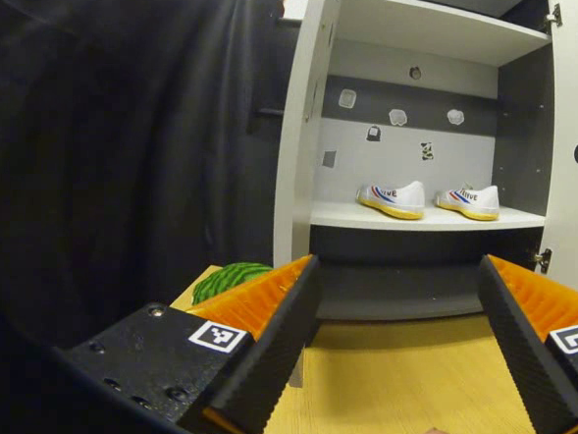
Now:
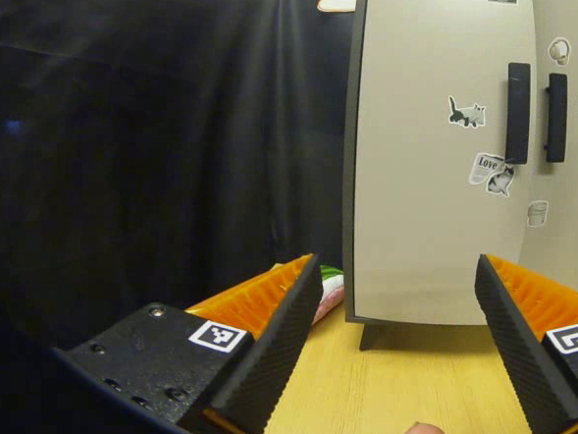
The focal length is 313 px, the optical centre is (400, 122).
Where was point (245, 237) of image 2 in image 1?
[179, 236]
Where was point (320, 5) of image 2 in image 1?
[273, 13]
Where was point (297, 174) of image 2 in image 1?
[233, 178]
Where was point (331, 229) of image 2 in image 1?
[261, 235]
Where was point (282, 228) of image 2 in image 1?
[216, 231]
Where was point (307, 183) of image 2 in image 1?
[242, 187]
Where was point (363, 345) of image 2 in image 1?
hidden
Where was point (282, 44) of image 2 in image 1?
[231, 49]
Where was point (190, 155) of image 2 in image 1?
[135, 143]
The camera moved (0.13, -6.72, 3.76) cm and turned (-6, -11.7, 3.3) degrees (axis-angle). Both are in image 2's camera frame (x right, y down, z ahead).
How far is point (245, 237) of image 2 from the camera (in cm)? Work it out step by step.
In image 1: (179, 236)
Lens distortion: too large to triangulate
Depth by eye ~ 86.1 cm
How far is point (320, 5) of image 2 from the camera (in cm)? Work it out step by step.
In image 1: (273, 13)
Lens distortion: too large to triangulate
Depth by eye ~ 106.0 cm
